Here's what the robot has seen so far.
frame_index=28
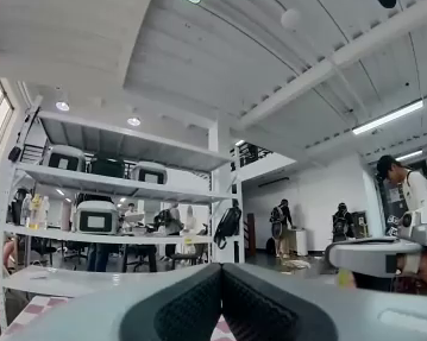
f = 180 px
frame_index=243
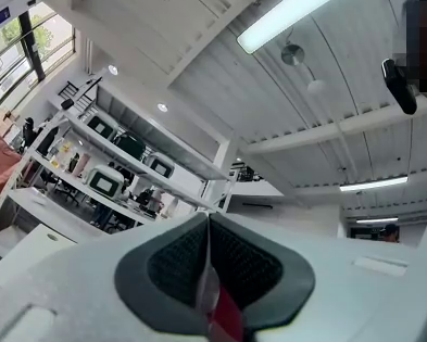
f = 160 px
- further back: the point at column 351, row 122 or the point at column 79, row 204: point at column 79, row 204
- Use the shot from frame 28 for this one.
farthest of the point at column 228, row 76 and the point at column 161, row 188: point at column 228, row 76
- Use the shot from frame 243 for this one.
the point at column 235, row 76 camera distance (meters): 1.92
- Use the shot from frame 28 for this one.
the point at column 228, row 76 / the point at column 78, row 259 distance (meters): 4.73
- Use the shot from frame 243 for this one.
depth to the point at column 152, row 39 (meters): 1.69
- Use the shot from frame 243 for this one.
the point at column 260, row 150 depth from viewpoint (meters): 3.00
